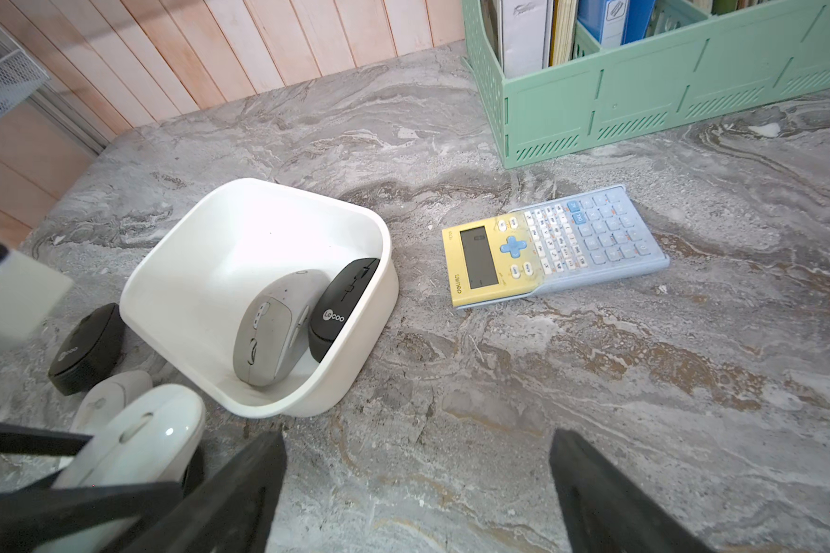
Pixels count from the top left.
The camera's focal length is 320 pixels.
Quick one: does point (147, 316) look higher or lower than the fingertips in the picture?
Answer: higher
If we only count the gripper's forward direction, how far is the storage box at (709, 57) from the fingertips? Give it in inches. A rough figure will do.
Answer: 10 in
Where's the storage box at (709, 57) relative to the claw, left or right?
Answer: right
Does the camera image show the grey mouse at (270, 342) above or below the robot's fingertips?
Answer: above
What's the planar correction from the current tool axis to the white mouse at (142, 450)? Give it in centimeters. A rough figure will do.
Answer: left: 14 cm and down: 6 cm
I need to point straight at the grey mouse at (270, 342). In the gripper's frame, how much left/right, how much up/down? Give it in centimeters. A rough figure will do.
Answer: left: 13 cm and down: 8 cm
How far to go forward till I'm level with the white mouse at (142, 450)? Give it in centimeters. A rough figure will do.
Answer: 4 cm
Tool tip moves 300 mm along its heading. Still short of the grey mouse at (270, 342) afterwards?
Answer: no
